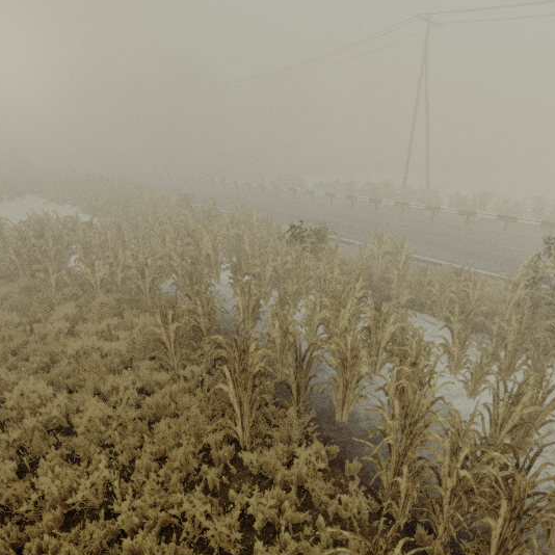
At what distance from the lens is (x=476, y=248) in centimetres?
1411

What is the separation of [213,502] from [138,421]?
203 cm

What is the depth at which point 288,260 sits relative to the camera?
1078 centimetres

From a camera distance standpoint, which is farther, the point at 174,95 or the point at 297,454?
the point at 174,95

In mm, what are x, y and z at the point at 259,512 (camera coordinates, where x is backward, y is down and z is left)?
(-4045, 2983, 226)

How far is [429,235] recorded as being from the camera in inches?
639

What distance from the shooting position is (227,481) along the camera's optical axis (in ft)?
16.0

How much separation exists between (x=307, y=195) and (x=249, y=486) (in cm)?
2762

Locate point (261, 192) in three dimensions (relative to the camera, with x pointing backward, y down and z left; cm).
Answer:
(-3237, -798, 147)

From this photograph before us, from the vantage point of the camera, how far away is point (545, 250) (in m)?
7.81

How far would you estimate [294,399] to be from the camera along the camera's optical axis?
563 centimetres

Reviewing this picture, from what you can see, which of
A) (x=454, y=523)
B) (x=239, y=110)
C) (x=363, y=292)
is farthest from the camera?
(x=239, y=110)

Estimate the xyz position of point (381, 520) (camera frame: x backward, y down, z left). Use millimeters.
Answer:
(-3062, 2371, -1021)

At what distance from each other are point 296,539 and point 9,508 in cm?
391

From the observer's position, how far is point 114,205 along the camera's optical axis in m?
23.1

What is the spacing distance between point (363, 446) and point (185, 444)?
115 inches

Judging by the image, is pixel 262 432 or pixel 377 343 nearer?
pixel 262 432

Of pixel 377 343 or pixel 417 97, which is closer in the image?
pixel 377 343

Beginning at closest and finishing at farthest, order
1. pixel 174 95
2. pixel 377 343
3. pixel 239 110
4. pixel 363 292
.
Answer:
pixel 377 343 < pixel 363 292 < pixel 174 95 < pixel 239 110

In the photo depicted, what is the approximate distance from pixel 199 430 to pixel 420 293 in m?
7.43

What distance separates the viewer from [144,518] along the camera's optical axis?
4297 mm
